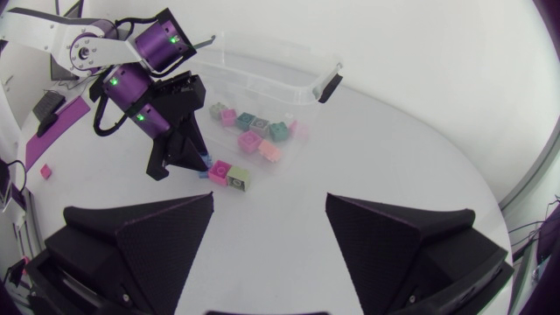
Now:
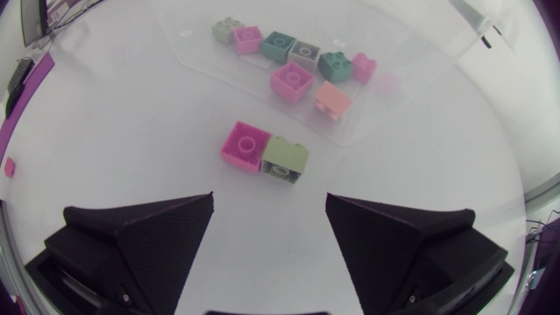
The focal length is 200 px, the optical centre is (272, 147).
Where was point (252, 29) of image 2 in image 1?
[231, 111]
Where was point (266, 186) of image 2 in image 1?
[230, 192]
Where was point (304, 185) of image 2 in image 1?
[250, 193]
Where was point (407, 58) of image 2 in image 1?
[344, 117]
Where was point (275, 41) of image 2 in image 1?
[243, 118]
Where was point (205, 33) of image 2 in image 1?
[205, 111]
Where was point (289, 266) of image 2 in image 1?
[238, 232]
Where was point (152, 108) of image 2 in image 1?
hidden
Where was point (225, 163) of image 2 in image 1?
[211, 181]
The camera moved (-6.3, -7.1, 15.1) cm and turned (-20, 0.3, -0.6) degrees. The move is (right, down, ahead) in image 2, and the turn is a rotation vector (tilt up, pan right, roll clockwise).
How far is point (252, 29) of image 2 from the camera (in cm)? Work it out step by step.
Match in image 1: (231, 111)
Lens distortion: too large to triangulate
Depth ≈ 21.7 cm
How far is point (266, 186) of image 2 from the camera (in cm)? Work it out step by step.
Match in image 1: (230, 192)
Lens distortion: small
With the camera's turn undone = (230, 192) rotated by (20, -0.3, 0.6) degrees = (229, 121)
Parallax in y = 121 - 186 = -65 px
Pixels from centre = 121 - 147 = -26 px
Depth = (focal length × move down - pixels from centre × move ahead) / parallax = (200 × (-7.1) - (-26) × 15.1) / (-65) = (-1420 - (-392.6)) / (-65) = -1027.4 / (-65) = 15.8 cm
